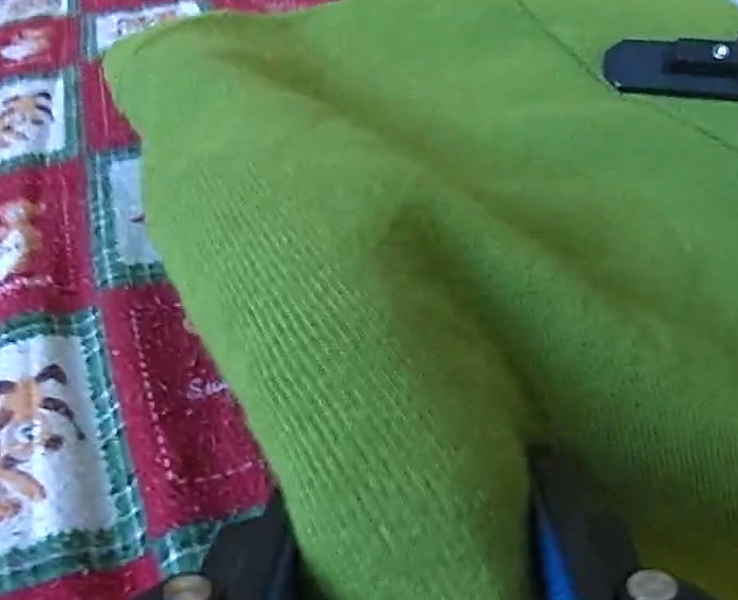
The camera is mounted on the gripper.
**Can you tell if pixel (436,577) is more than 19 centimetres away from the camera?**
No

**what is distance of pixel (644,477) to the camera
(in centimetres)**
Around 12.1 centimetres

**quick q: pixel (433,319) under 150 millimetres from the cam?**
Yes

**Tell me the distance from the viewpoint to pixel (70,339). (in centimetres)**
Around 19.5 centimetres

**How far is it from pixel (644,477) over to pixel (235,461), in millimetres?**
Around 105 millimetres

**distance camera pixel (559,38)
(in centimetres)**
Around 20.8 centimetres

